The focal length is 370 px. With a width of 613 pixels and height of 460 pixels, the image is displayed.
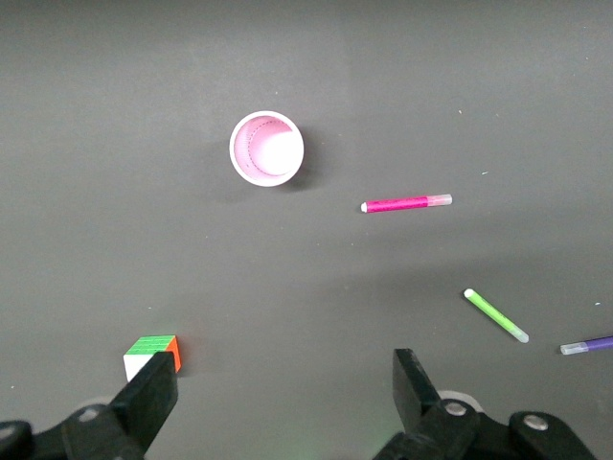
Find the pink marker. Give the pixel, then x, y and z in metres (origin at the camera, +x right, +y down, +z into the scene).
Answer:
(408, 204), at (0.147, -0.044, 0.551)

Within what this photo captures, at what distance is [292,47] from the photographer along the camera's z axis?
1.679 ft

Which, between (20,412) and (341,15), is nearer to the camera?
(341,15)

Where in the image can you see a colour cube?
[152,350]

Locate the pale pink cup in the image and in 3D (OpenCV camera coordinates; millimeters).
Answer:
(267, 149), at (-61, -123, 543)

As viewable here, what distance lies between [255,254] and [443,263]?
11.56 inches

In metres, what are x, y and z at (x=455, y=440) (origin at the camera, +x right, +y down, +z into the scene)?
(0.036, 0.051, 0.092)

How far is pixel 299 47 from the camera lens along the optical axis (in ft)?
1.678

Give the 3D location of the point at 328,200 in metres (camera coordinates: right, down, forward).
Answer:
(0.028, -0.050, 0.559)

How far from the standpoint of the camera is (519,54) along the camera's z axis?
0.505 meters

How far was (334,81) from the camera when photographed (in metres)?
0.520

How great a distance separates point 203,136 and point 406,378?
49.6cm

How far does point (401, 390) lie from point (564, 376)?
2.097ft

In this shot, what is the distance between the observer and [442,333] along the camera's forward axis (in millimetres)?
601

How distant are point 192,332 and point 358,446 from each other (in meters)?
0.355

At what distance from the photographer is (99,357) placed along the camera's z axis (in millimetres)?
631

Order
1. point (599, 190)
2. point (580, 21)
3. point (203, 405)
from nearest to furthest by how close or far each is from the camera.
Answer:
point (580, 21) < point (599, 190) < point (203, 405)

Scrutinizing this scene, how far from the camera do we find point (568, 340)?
59.8 centimetres

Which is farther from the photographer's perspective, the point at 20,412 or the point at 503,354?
the point at 20,412

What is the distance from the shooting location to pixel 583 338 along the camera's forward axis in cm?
59.6
